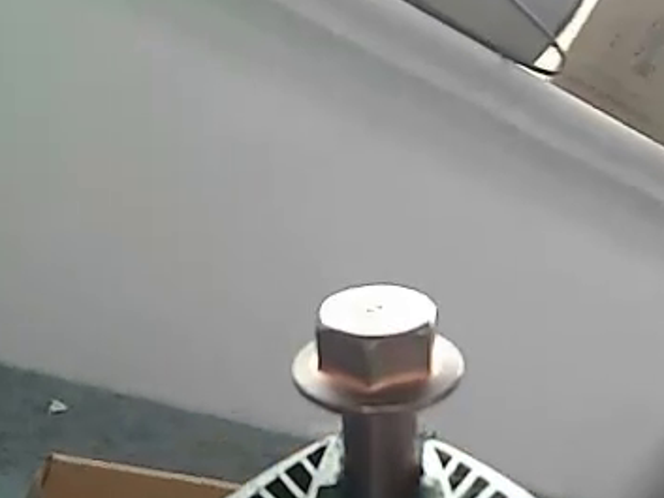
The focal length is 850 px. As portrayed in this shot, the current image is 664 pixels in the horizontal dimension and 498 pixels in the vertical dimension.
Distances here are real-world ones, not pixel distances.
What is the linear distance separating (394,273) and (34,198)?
203 mm

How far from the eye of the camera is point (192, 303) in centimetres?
49.7

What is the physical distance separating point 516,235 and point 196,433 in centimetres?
23.0

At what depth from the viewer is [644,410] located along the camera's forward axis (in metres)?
0.61

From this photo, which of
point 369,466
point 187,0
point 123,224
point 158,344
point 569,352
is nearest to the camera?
point 369,466

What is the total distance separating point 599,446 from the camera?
0.62 meters

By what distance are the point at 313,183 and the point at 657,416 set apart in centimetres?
33.5

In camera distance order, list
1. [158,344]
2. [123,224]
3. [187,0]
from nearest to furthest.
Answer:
[187,0], [123,224], [158,344]

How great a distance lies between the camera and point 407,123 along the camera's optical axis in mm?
480

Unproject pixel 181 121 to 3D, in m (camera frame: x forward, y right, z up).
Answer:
(0.455, -0.077, 0.065)

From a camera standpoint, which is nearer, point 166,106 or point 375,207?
point 166,106

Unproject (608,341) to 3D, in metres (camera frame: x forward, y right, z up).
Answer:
(0.579, 0.194, -0.064)

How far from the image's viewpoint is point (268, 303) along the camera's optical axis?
508mm

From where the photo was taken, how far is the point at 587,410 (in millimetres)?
602

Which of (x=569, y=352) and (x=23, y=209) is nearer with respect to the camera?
(x=23, y=209)

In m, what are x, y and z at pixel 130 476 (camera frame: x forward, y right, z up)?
(0.352, -0.083, -0.094)

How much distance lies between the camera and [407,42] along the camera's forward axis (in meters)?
0.42

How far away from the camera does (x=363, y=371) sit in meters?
0.10

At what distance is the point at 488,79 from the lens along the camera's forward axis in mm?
445

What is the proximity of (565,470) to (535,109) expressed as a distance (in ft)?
0.98

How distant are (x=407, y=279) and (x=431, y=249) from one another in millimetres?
24

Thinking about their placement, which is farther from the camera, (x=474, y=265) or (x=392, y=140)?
(x=474, y=265)

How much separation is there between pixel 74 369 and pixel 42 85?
0.16 meters
